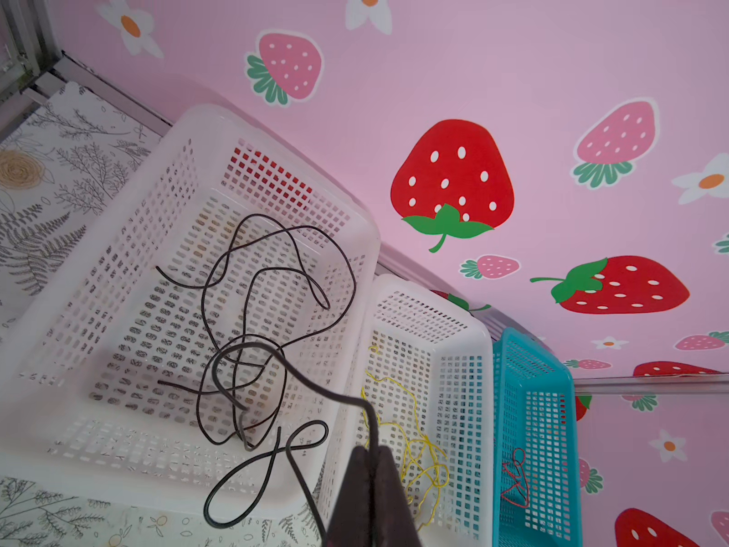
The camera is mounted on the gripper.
In the real scene, the spot at <463, 258> and the spot at <424, 95> are separated by 0.27 m, point to point.
The camera is separated from the spot at <424, 95> by 0.33 m.
In this photo, of the spot at <536, 128> and the spot at <632, 242>, the more distant one is the spot at <632, 242>.
In the comparison between the spot at <463, 258> and the spot at <575, 84>, the closer to the camera is the spot at <575, 84>.
